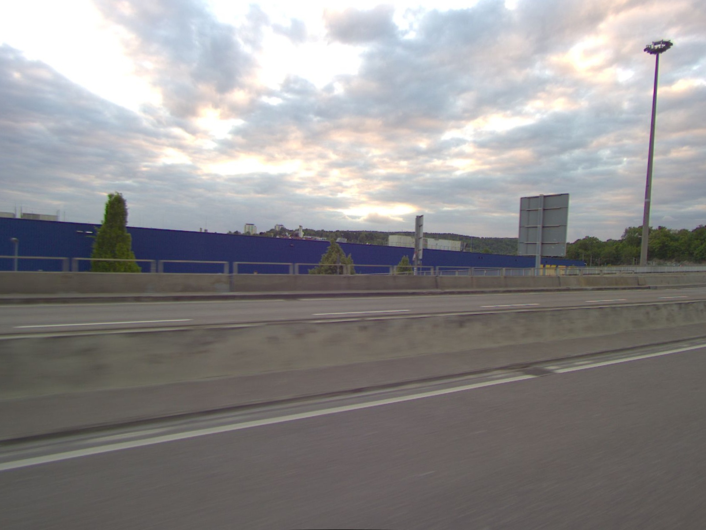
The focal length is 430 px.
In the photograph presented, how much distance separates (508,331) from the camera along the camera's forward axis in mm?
7686

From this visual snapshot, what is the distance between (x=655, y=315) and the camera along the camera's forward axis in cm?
1061

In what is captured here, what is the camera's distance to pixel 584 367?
6834 mm

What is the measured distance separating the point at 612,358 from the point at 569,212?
2028 centimetres

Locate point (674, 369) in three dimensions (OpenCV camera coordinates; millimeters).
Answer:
(5007, 1567, 6860)

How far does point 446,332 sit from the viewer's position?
695cm

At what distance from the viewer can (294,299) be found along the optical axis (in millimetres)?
14983

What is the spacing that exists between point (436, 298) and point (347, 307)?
5.10 meters

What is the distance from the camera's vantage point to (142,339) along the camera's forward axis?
15.3 feet

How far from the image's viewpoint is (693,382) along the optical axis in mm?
6112

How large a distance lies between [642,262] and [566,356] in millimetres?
67003

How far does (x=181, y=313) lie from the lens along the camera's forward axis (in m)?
10.4

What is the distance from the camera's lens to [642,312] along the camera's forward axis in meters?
10.4

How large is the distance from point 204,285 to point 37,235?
3844cm

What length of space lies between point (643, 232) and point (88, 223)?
71244 mm

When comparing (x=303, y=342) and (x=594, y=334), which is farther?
(x=594, y=334)

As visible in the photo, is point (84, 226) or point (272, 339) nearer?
point (272, 339)

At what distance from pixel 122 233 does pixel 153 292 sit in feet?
111

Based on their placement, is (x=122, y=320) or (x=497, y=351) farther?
(x=122, y=320)

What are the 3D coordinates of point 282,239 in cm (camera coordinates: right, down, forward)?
(-956, -331, 5839)

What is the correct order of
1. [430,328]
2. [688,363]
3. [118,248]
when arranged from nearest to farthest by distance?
[430,328] < [688,363] < [118,248]

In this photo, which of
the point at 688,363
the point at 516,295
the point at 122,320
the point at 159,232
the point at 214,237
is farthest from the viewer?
the point at 214,237

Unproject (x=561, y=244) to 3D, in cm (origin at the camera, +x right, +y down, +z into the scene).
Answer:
(1217, -116, 2566)
